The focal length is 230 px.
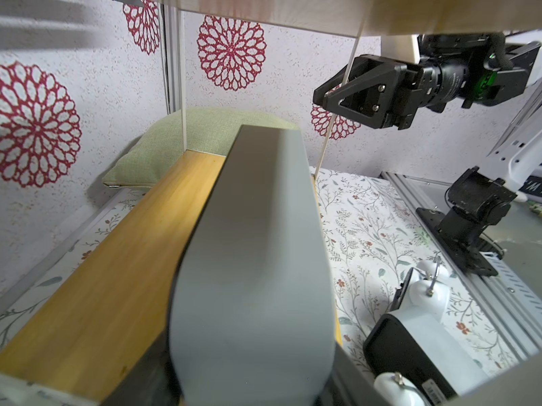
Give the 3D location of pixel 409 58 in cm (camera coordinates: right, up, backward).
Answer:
(15.5, 15.5, -27.3)

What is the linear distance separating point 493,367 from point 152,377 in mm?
460

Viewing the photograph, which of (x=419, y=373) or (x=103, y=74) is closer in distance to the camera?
(x=419, y=373)

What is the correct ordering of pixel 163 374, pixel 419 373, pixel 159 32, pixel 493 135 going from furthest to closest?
pixel 493 135, pixel 159 32, pixel 419 373, pixel 163 374

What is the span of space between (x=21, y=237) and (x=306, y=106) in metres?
0.74

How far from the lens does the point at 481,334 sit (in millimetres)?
377

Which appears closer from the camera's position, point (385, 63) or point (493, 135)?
point (385, 63)

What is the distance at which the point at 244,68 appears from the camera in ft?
2.28

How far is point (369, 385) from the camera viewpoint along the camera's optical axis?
0.07 m

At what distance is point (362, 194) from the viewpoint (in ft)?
2.14

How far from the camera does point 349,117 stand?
29.1 centimetres

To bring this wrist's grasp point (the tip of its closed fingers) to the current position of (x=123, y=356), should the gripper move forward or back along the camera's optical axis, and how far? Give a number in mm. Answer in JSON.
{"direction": "forward", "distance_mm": 23}

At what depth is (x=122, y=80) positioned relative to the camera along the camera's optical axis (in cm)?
43.9

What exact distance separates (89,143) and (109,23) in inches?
8.19

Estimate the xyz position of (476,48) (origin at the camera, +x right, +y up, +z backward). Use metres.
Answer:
(0.240, 0.171, -0.291)

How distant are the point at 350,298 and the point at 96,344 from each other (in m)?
0.35

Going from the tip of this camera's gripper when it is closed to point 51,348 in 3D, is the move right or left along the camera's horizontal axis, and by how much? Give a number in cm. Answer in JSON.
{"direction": "left", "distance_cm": 11.0}

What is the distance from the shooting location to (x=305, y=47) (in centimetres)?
65.9

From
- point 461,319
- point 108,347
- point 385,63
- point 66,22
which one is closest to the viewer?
point 108,347

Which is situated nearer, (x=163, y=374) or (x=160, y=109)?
(x=163, y=374)

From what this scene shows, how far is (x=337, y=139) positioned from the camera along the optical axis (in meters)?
0.80

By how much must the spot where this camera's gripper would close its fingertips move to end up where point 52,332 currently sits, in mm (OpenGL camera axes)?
(-116, -20, -24)

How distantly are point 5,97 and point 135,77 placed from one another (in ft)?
0.88

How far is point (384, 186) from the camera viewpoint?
0.72 metres

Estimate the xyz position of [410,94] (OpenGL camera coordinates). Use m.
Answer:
(0.152, 0.113, -0.266)

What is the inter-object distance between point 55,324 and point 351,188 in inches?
25.78

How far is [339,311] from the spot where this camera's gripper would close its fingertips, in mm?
300
